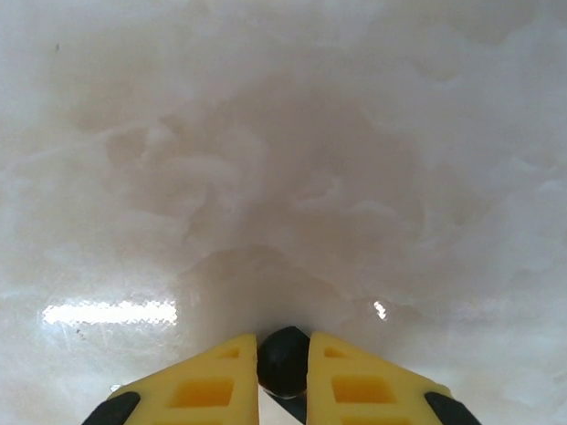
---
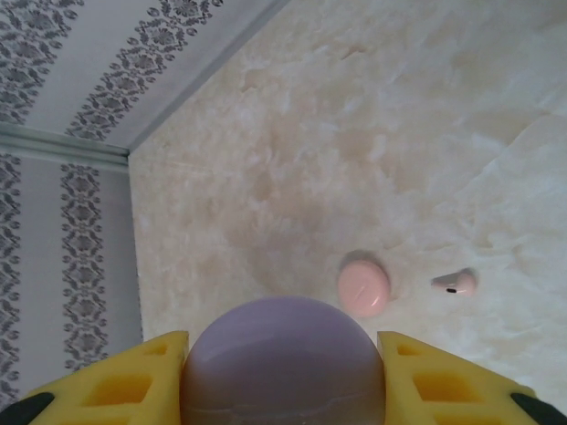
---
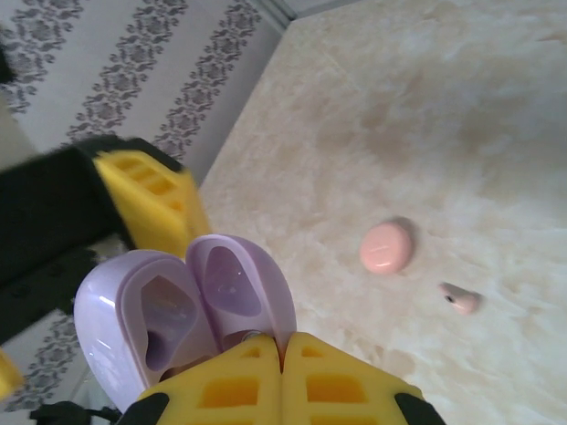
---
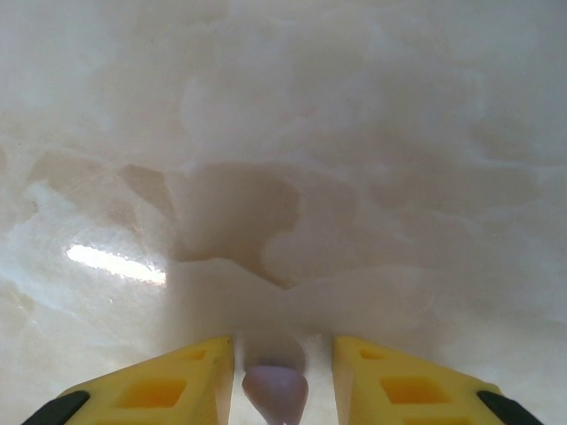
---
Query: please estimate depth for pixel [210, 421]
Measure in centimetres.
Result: 6.9 cm.
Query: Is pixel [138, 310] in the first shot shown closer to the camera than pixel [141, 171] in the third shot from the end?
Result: Yes.
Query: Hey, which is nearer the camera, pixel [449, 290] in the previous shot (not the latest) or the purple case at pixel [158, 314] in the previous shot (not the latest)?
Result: The purple case at pixel [158, 314] in the previous shot (not the latest).
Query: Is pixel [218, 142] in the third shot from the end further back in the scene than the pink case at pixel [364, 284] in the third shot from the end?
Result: Yes.
